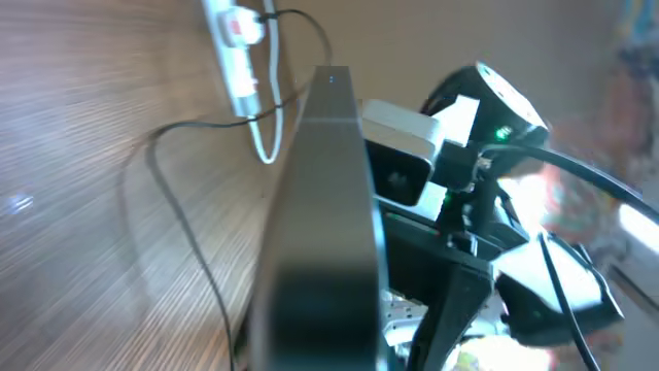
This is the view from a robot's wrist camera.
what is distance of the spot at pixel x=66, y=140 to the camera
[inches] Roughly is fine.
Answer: 9 in
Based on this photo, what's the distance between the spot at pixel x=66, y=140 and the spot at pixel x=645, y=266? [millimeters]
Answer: 3709 mm
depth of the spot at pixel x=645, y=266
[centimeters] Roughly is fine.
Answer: 266 cm
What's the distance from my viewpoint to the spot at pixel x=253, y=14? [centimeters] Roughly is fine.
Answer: 46 cm
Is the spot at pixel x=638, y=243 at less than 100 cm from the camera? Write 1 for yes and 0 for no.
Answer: 0
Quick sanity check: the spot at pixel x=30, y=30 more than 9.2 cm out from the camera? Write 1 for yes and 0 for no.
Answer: 1
